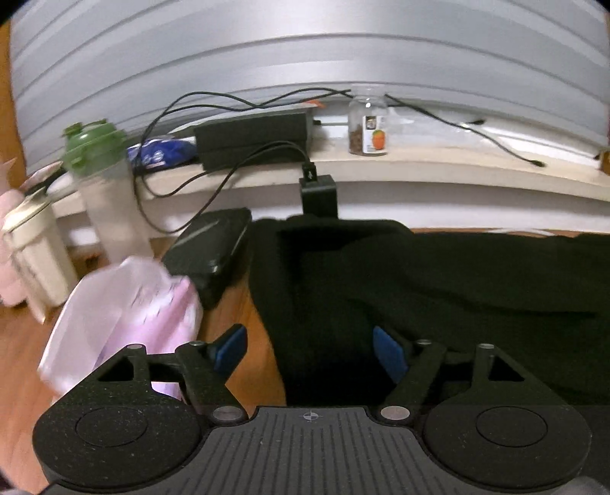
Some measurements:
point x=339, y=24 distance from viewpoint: 30.4 cm
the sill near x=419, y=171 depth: 31.4 cm
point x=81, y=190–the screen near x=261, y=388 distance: not visible
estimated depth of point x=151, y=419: 5.1 cm
